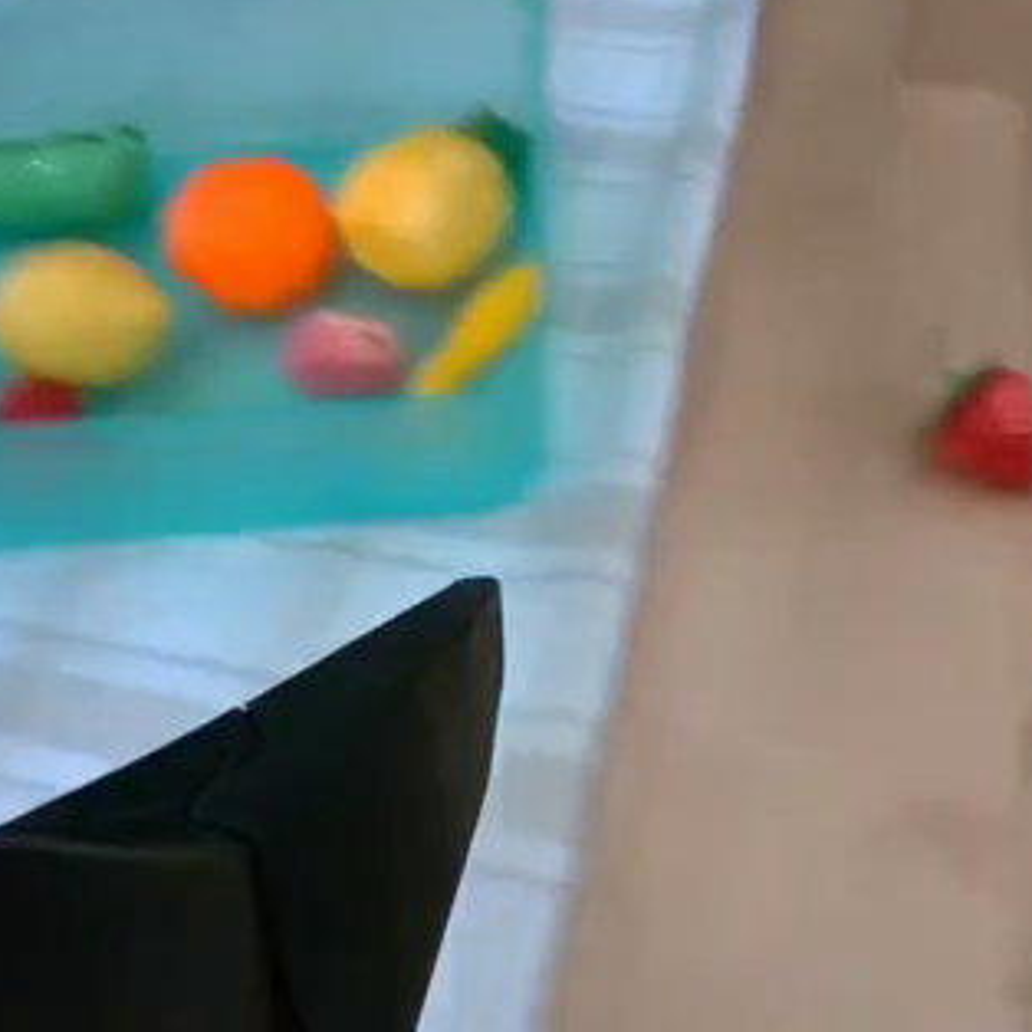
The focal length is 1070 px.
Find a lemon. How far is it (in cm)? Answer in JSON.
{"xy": [73, 320], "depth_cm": 30.8}
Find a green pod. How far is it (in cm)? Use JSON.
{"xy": [44, 182], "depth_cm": 35.3}
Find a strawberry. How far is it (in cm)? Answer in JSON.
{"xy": [984, 435], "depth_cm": 29.7}
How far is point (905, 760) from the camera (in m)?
0.268
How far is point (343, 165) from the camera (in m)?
0.391
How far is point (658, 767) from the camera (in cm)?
26.9
